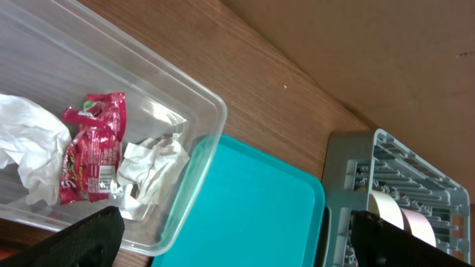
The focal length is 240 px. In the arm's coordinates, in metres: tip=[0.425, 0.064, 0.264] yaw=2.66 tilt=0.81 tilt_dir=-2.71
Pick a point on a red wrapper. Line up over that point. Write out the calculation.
Red wrapper: pixel (87, 155)
Spot straight below the gripper: (132, 186)
Offset right in the image ≈ -0.050 m
Offset up in the image ≈ 0.036 m
Image right, in the arm's axes = (cos(yaw), sin(yaw)) = (cos(2.66), sin(2.66)) = (-0.886, 0.463)
Image up, in the arm's axes = (-sin(yaw), cos(yaw)) = (-0.463, -0.886)
Move = offset right × image right + offset up × image up = -0.050 × (-0.886, 0.463) + 0.036 × (-0.463, -0.886) = (0.028, -0.055) m
Goal = tip + move = (0.425, 0.064) + (0.028, -0.055) = (0.453, 0.009) m
Distance to move = √(0.028² + (-0.055)²) = 0.062 m
Lined up to begin with (within 0.02 m)? 0.062 ≥ 0.02, so no
